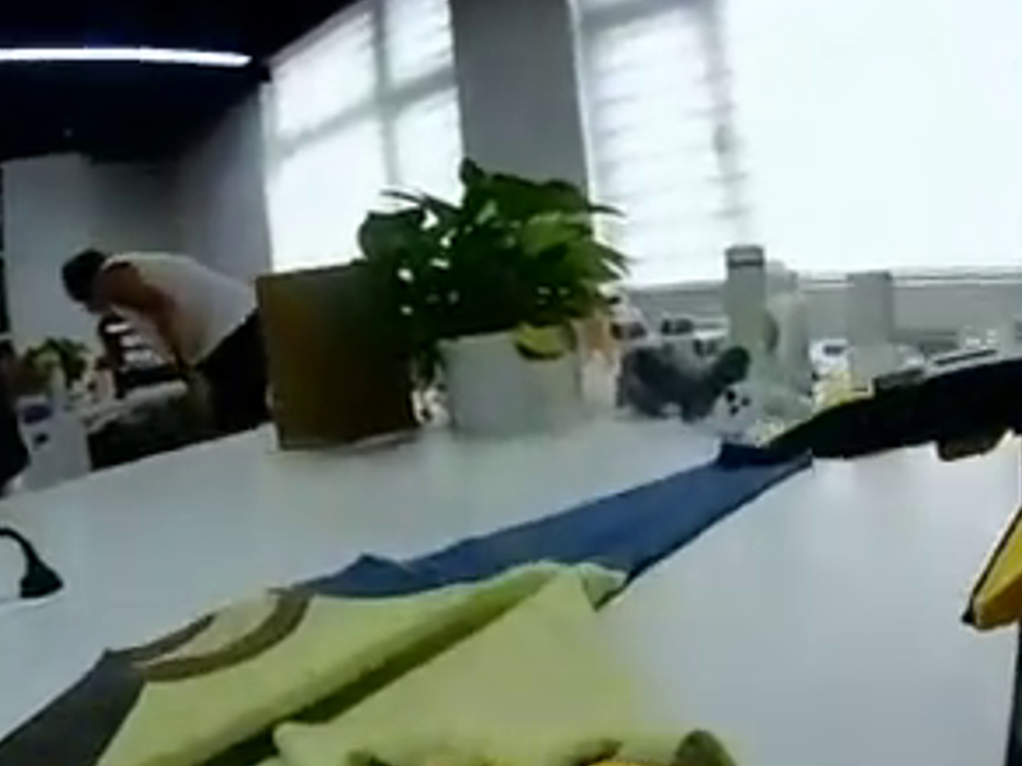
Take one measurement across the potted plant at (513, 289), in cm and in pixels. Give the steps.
Actual size ≈ 30.3 cm
Edges: (405, 340), (608, 246)
Size in the image = √((608 - 405)² + (340 - 246)²) = 224 px
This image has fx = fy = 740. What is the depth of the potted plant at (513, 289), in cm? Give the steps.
Distance from the camera = focal length × actual size / size in the image = 740 × 30.3 / 224 = 100.1 cm
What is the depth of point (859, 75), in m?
2.039
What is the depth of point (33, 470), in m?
2.268
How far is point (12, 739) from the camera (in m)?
0.253
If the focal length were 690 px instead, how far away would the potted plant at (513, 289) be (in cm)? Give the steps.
Distance from the camera = focal length × actual size / size in the image = 690 × 30.3 / 224 = 93.3 cm
